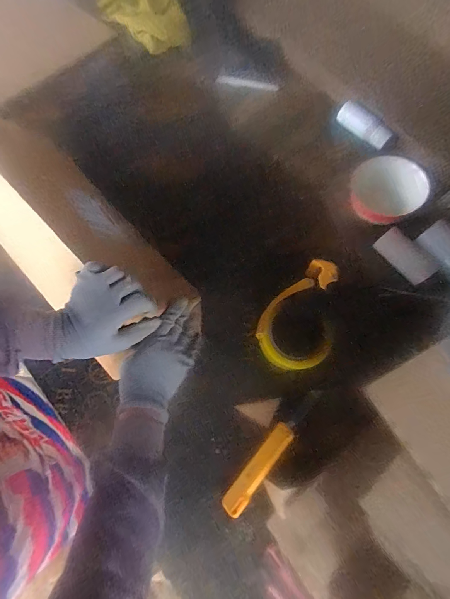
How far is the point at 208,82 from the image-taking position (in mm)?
712

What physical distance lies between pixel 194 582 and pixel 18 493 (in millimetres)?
274

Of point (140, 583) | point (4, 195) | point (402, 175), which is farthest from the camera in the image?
point (402, 175)

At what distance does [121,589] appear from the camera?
0.864 feet

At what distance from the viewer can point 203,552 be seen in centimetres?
42.8

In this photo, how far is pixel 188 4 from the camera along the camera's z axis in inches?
25.13

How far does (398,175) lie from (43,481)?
809 mm

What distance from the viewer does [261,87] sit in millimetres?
694

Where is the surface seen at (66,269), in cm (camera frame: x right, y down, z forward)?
(-30.1, -5.6, 56.5)

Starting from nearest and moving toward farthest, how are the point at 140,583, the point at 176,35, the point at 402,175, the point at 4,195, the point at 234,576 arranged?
1. the point at 140,583
2. the point at 234,576
3. the point at 4,195
4. the point at 402,175
5. the point at 176,35

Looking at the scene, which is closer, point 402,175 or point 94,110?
point 402,175

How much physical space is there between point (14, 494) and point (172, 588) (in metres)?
0.99

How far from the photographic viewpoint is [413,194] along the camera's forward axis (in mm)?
536

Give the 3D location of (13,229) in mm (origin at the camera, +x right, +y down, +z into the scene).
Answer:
(-357, -119, 502)

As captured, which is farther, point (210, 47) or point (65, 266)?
point (210, 47)

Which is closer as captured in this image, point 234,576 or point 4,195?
point 234,576

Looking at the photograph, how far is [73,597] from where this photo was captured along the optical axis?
10.21 inches

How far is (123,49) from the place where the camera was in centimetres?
68.9

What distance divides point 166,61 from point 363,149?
503 millimetres

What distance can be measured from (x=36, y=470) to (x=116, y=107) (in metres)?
0.80

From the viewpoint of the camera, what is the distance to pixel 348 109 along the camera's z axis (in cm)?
62.0

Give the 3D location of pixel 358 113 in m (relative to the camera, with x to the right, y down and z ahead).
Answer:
(0.277, -0.386, 0.618)

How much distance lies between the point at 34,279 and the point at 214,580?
562 millimetres
